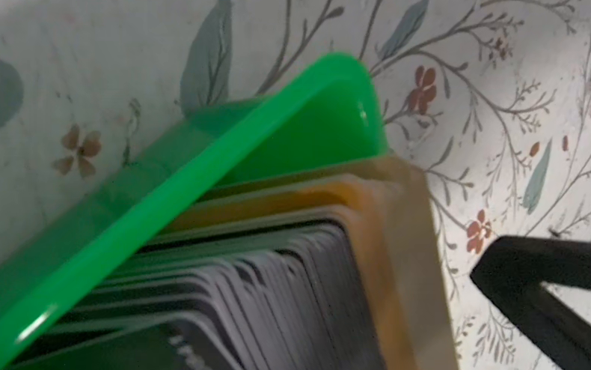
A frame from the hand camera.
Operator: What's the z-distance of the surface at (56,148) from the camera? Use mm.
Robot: 97mm, roughly.
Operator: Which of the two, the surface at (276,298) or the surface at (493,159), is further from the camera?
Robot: The surface at (493,159) is further away.
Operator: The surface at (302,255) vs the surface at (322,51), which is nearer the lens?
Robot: That's the surface at (302,255).
